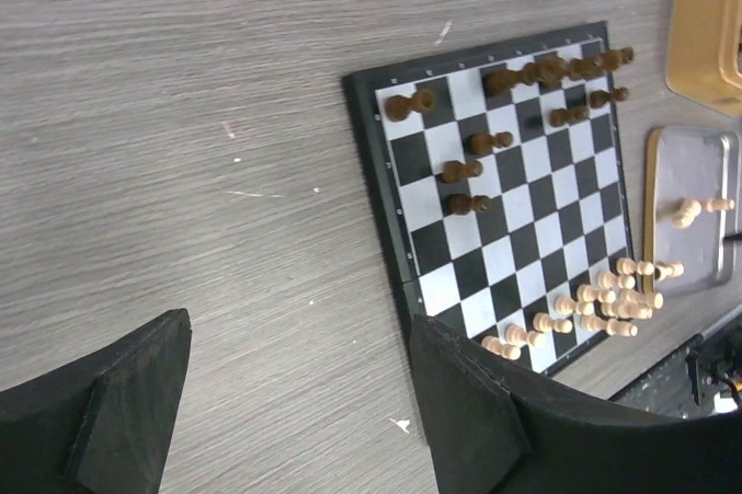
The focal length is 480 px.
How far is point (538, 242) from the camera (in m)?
0.390
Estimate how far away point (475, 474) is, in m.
0.094
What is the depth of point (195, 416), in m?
0.280
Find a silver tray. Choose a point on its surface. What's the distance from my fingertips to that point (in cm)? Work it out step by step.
Where the fingertips would meet: pixel (296, 322), depth: about 14.9 cm
Silver tray: pixel (692, 156), depth: about 53.0 cm
Forward = object depth - fingertip depth = 53.0 - 14.9 = 38.1 cm
Right of the fingertips: about 43.9 cm
Down from the fingertips: about -14.0 cm
Total distance = sqrt(forward^2 + right^2 + down^2) = sqrt(38.1^2 + 43.9^2 + (-14.0)^2) = 59.8 cm
